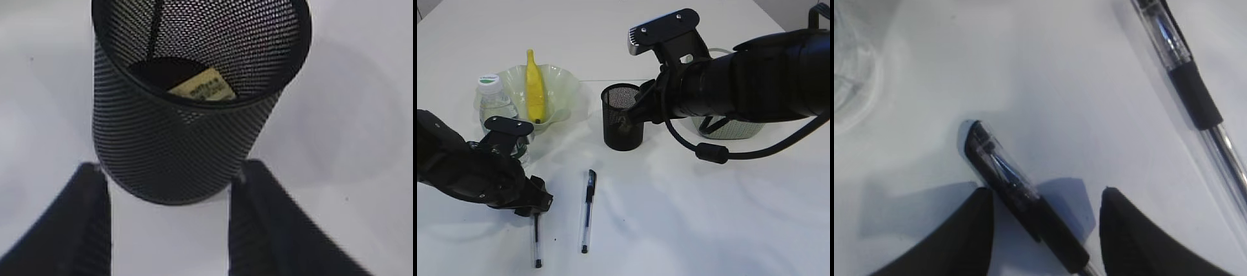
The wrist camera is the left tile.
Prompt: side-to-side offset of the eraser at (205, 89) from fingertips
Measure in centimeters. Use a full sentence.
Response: Seen from the wrist camera, the eraser at (205, 89) is offset from the fingertips by 2.2cm right.

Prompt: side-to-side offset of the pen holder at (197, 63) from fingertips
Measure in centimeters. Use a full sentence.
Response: Seen from the wrist camera, the pen holder at (197, 63) is offset from the fingertips by 1.8cm right.

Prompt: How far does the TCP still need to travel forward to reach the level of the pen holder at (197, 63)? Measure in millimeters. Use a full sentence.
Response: Measured along the approach axis, the fingertips are short of the pen holder at (197, 63) by 191mm.

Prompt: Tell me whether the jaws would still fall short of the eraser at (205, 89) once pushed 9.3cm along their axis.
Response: yes

